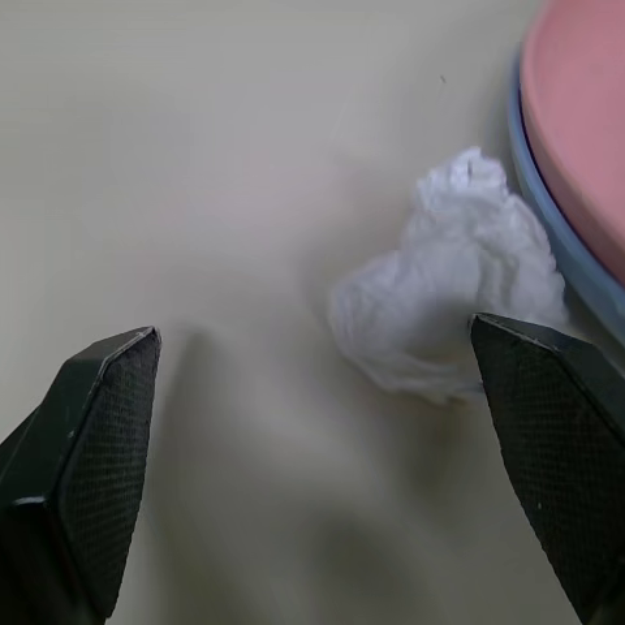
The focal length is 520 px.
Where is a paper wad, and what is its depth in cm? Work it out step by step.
Position in the image: (447, 313)
Opposite edges: (344, 356), (540, 225)
Span in the image = sqrt((540 - 344)**2 + (356 - 225)**2) = 236 px
True span ~ 4.9 cm
Depth = focal length * true span / span in the image = 520 * 4.9 / 236 = 10.8 cm
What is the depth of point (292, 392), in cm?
11.6
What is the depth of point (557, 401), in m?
0.071
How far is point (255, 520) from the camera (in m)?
0.103
